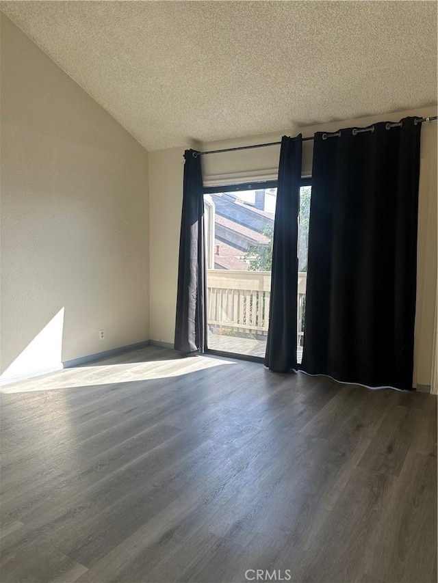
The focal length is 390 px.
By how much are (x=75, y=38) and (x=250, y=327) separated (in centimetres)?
346

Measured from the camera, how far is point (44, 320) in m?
3.81

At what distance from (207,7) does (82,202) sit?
7.16 feet

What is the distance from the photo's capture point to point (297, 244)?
386 cm

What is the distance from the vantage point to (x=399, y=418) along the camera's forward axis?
9.38 feet

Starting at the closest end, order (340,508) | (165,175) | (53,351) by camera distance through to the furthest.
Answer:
(340,508)
(53,351)
(165,175)

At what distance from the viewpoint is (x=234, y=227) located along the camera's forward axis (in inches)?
184

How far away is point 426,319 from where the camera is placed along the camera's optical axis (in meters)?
3.39

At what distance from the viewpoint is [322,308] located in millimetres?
3746

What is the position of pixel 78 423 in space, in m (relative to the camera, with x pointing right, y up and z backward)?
(-0.99, -0.93, -2.74)

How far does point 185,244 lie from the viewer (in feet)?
14.8

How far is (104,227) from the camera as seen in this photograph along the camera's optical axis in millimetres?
4391

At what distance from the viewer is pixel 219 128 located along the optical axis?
419 centimetres

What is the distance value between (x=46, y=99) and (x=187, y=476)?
140 inches

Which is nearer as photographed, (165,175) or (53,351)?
(53,351)

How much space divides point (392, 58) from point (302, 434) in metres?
2.81

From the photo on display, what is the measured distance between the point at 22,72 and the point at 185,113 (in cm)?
152

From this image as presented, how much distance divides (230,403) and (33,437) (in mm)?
1429

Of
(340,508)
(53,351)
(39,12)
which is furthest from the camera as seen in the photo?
(53,351)

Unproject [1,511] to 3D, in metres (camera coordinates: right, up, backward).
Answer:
(-1.00, -1.01, -1.80)

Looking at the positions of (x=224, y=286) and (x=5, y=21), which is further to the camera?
(x=224, y=286)

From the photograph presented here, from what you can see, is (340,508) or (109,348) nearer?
(340,508)

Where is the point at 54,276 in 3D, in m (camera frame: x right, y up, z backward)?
(-1.63, 0.15, -3.87)
